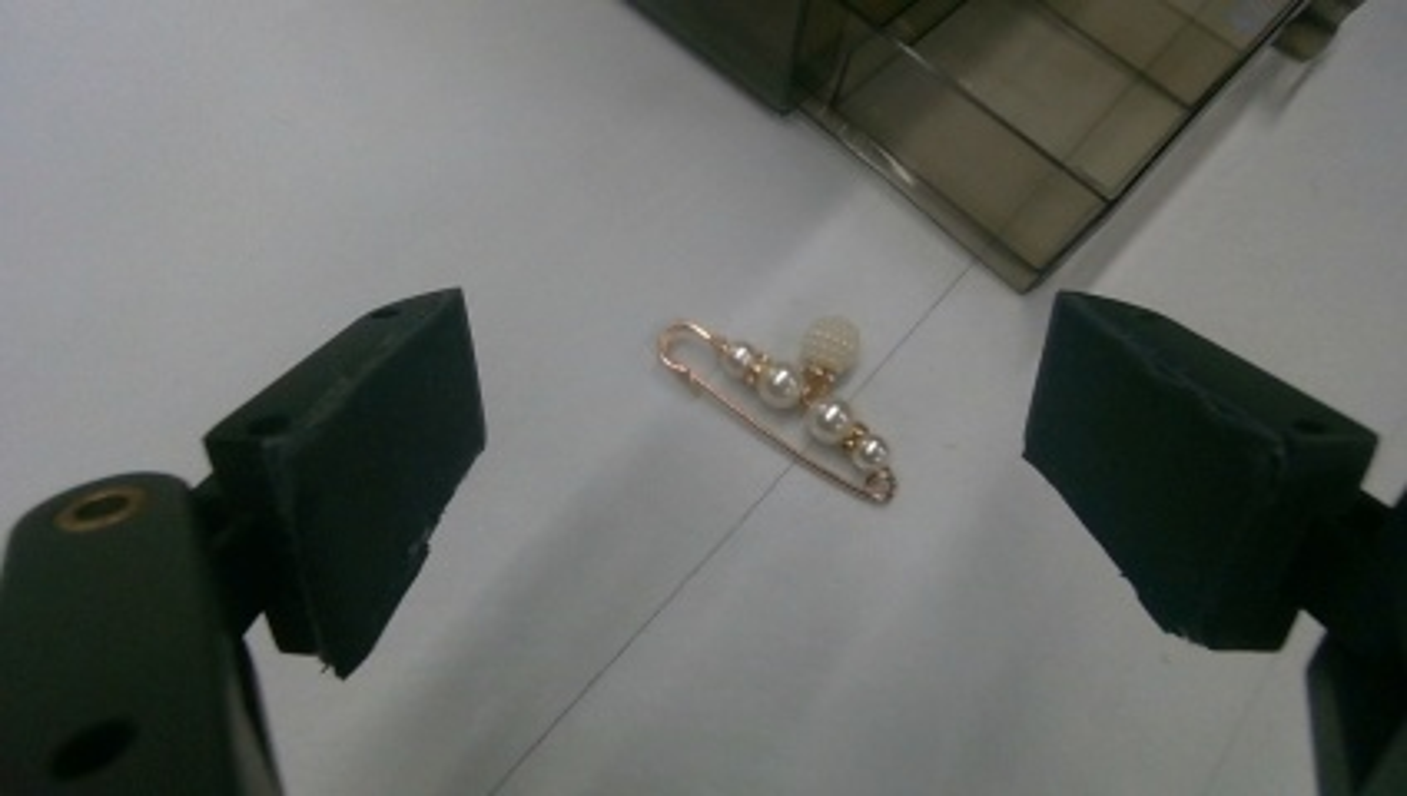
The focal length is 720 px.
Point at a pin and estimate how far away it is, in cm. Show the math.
Location: (794, 389)
Edge pixels: (761, 436), (844, 320)
Size in the image = √((844 - 761)² + (436 - 320)²) = 143 px
Actual size ≈ 2.9 cm
Distance = focal length · actual size / size in the image = 720 · 2.9 / 143 = 14.6 cm
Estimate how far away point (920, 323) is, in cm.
16.0
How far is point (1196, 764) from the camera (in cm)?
12.9
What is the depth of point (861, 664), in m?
0.133
